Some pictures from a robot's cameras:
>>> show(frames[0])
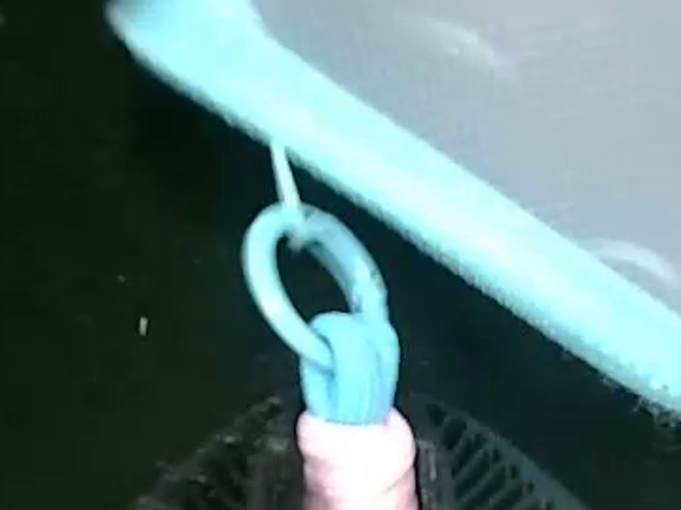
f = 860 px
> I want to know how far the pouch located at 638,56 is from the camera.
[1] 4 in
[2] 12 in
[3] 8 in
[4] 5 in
[4] 5 in
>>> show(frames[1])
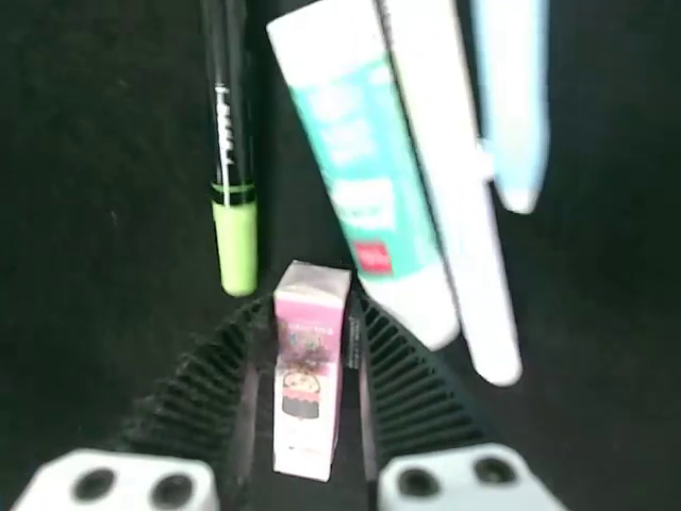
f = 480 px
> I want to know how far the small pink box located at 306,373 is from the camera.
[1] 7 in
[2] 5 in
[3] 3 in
[2] 5 in
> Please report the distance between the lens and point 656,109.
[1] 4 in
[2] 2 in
[1] 4 in
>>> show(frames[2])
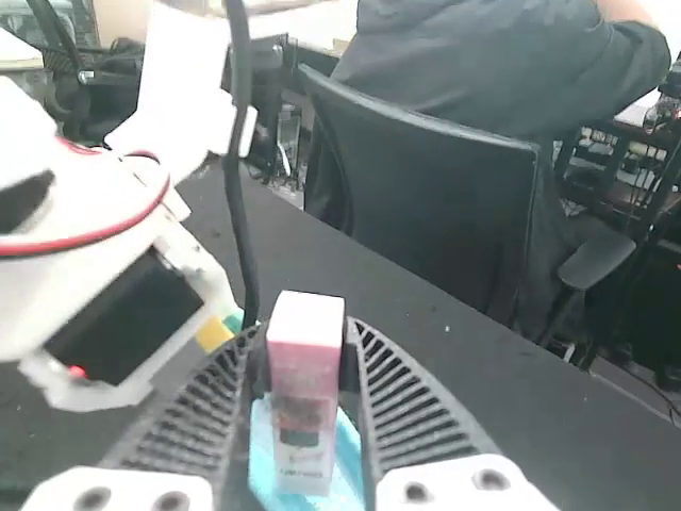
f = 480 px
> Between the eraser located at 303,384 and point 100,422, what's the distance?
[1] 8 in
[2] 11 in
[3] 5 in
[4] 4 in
[2] 11 in
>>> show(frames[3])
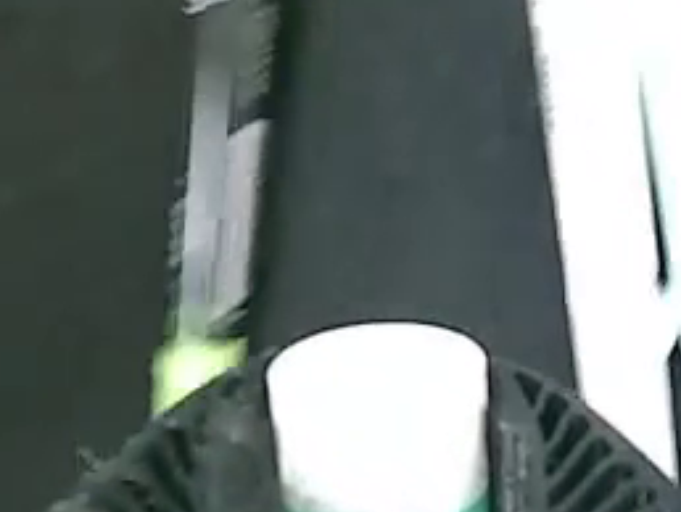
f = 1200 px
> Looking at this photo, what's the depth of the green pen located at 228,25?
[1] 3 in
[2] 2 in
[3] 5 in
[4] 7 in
[4] 7 in
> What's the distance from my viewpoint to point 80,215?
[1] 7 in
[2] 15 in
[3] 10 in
[1] 7 in
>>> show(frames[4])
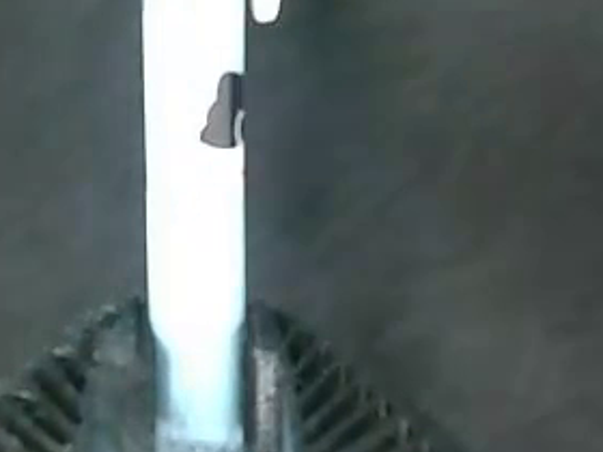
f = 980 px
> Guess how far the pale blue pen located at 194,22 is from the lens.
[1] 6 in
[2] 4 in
[2] 4 in
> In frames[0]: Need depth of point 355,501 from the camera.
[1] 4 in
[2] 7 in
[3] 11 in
[1] 4 in
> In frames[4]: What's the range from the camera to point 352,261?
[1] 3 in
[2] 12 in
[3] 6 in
[3] 6 in
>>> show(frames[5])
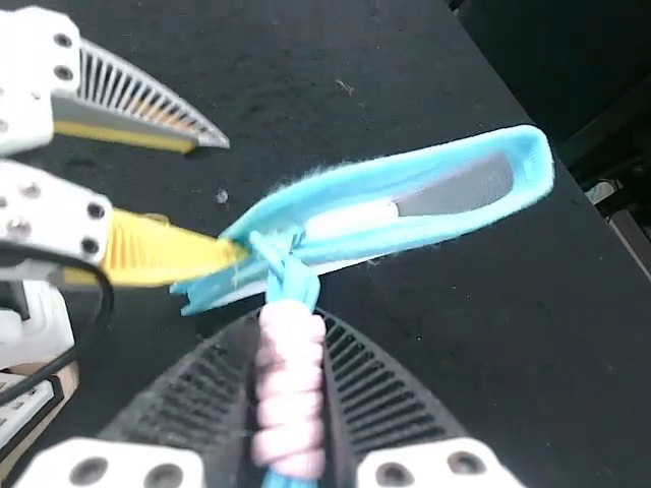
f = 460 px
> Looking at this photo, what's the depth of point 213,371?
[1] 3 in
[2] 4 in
[2] 4 in
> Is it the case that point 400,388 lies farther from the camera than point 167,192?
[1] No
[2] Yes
[1] No
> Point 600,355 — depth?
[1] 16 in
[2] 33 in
[1] 16 in
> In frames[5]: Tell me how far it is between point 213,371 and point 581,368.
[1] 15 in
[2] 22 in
[1] 15 in
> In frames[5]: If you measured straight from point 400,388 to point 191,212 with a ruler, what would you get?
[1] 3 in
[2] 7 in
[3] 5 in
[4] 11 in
[4] 11 in
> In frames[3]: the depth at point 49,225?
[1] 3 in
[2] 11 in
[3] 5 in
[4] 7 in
[4] 7 in
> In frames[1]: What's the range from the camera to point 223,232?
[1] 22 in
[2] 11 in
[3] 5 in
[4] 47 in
[3] 5 in
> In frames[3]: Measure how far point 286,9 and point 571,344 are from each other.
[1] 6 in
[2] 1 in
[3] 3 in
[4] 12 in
[3] 3 in
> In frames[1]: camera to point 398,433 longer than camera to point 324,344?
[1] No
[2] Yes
[1] No
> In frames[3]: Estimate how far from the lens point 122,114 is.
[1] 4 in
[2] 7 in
[2] 7 in
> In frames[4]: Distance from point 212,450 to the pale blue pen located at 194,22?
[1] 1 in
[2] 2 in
[2] 2 in
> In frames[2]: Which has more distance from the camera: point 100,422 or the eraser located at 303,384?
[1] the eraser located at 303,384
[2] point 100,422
[2] point 100,422
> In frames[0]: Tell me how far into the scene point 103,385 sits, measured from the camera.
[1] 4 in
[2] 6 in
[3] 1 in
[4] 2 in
[2] 6 in
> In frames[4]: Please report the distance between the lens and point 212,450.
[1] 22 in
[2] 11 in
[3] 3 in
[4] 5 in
[4] 5 in
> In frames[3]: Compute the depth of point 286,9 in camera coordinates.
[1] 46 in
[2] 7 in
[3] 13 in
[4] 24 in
[2] 7 in
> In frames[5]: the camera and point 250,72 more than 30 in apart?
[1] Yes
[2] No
[2] No
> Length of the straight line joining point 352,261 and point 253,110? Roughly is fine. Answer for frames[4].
1 in.
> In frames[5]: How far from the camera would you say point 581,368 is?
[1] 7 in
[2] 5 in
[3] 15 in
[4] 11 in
[3] 15 in
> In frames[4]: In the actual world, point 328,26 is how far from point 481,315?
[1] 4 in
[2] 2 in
[2] 2 in
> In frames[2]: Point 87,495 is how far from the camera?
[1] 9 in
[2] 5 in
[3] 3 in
[3] 3 in
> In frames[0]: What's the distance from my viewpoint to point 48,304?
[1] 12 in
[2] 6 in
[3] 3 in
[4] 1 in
[2] 6 in
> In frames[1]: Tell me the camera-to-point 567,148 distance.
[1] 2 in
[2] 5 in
[2] 5 in
